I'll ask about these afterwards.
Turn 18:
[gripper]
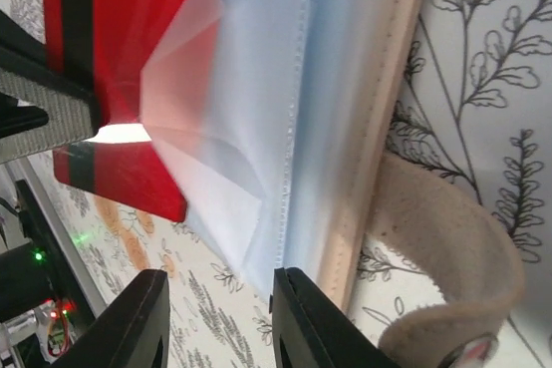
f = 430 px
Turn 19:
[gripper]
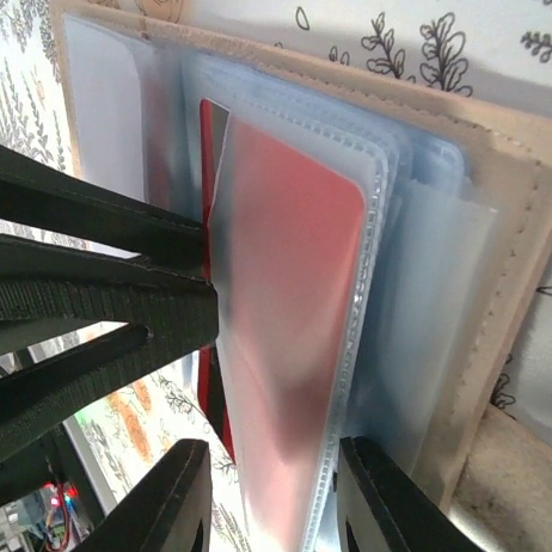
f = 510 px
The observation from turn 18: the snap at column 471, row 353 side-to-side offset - right by 4.3 centimetres
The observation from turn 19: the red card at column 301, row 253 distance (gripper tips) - 4.0 centimetres
